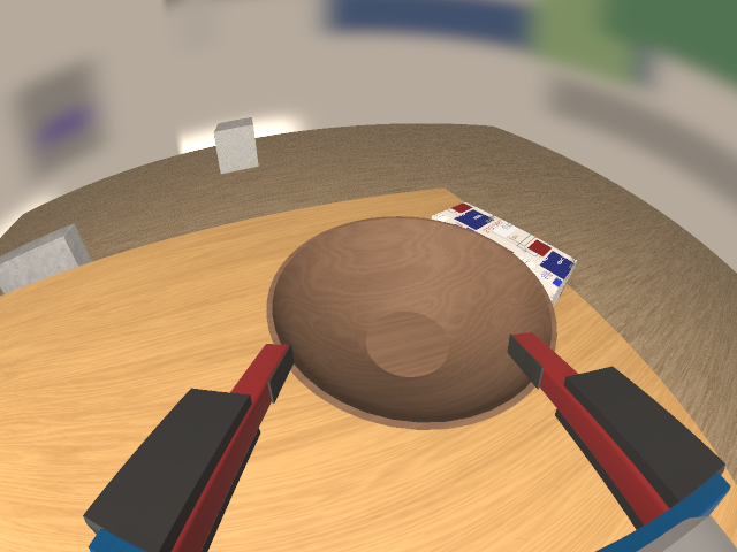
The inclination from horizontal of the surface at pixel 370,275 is 39 deg.
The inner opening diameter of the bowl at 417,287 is 9.4 inches.
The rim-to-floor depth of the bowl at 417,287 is 2.9 inches.
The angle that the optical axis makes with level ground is 39 deg.
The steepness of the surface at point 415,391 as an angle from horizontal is 37 deg.
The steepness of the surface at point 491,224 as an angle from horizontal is 0 deg.
